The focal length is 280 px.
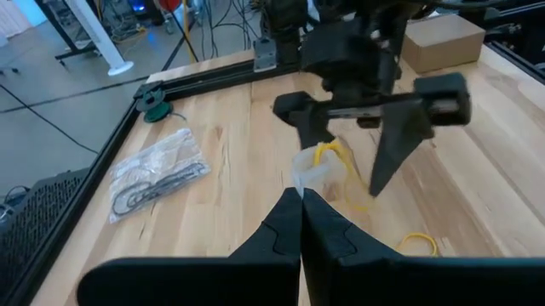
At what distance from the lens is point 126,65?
3.271 metres

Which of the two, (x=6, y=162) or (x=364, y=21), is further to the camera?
(x=6, y=162)

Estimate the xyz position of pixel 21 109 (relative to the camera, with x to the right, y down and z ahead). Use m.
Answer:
(-2.842, -0.522, 3.063)

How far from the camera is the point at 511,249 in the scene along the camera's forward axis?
0.257 meters

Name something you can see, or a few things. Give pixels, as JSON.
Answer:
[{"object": "bag", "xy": [319, 168]}]

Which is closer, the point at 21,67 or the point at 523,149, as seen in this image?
the point at 523,149

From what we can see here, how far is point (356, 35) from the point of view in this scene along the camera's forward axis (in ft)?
0.695

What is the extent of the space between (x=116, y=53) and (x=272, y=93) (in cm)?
333.9

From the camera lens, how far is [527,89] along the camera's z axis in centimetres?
40.0

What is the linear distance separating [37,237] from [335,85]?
0.758 metres

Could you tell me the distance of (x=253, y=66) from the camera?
637 millimetres

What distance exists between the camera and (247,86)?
60.8 centimetres

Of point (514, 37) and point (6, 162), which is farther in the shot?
point (6, 162)

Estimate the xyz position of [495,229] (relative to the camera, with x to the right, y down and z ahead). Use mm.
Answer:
(221, 75, 273)

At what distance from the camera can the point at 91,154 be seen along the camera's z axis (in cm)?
203.3

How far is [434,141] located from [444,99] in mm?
189

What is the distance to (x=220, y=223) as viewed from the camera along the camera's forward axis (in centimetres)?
35.9

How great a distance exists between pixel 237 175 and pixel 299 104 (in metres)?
0.170
